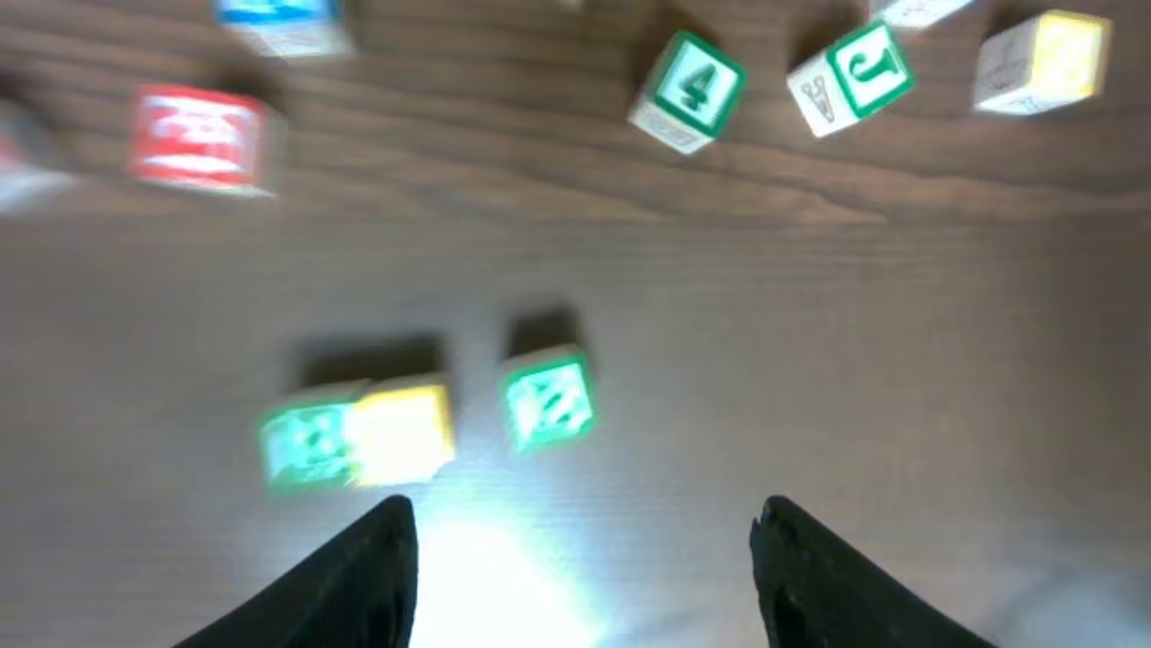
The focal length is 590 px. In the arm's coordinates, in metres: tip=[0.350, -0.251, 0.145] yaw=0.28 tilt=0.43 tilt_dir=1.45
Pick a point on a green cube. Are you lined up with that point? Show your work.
Green cube: at (549, 398)
Going straight down, the gripper lands at: (518, 394)
Offset right in the image ≈ 0.012 m
Offset up in the image ≈ -0.002 m
Image right, in the arm's axes = (cos(yaw), sin(yaw)) = (cos(0.28), sin(0.28)) = (0.961, 0.276)
Image up, in the arm's axes = (-sin(yaw), cos(yaw)) = (-0.276, 0.961)
Move = offset right × image right + offset up × image up = 0.012 × (0.961, 0.276) + (-0.002) × (-0.276, 0.961) = (0.012, 0.001) m
Target = tip + move = (0.350, -0.251) + (0.012, 0.001) = (0.362, -0.250) m
Length of the move = √(0.012² + 0.001²) = 0.012 m
Lined up (within 0.02 m)? 0.012 < 0.02, so yes
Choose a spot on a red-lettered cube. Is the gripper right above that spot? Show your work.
Red-lettered cube: at (205, 132)
Going straight down, the gripper lands at: (518, 394)
Offset right in the image ≈ -0.103 m
Offset up in the image ≈ 0.089 m
Image right, in the arm's axes = (cos(yaw), sin(yaw)) = (cos(0.28), sin(0.28)) = (0.961, 0.276)
Image up, in the arm's axes = (-sin(yaw), cos(yaw)) = (-0.276, 0.961)
Move = offset right × image right + offset up × image up = -0.103 × (0.961, 0.276) + 0.089 × (-0.276, 0.961) = (-0.124, 0.057) m
Target = tip + move = (0.350, -0.251) + (-0.124, 0.057) = (0.226, -0.194) m
Length of the move = √((-0.124)² + 0.057²) = 0.136 m
Lined up (within 0.02 m)? 0.136 ≥ 0.02, so no
